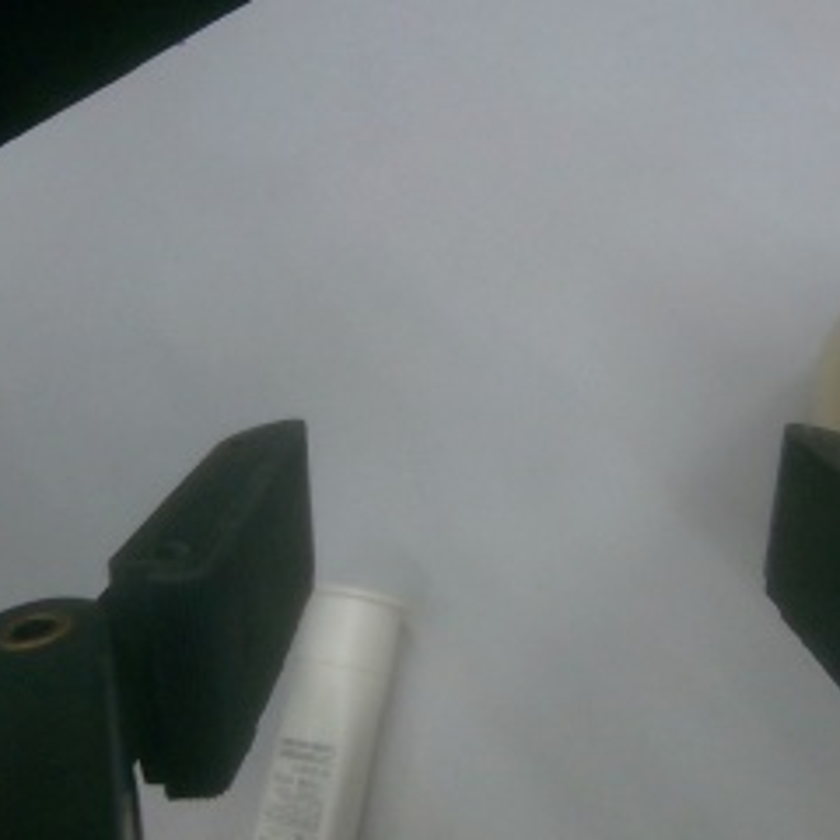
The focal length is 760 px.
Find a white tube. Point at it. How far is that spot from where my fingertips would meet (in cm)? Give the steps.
Where the fingertips would meet: at (531, 479), depth ≈ 11.2 cm
White tube: at (344, 638), depth ≈ 18.0 cm
Ahead = object depth - fingertip depth = 18.0 - 11.2 = 6.8 cm
Right of the fingertips ≈ -3.9 cm
Down from the fingertips ≈ 4.3 cm
Straight-line distance = √(ahead² + right² + down²) = √(6.8² + (-3.9)² + 4.3²) = 8.9 cm
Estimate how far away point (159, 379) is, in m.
0.254
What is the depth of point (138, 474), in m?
0.238
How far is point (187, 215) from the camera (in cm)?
29.0
